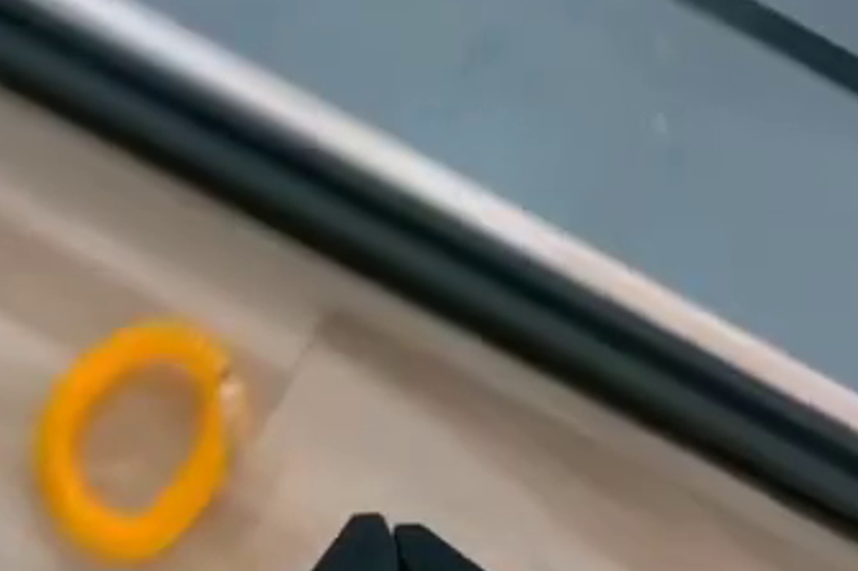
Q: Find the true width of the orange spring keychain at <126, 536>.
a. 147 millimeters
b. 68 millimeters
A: b
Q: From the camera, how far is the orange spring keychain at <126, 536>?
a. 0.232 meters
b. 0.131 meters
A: a
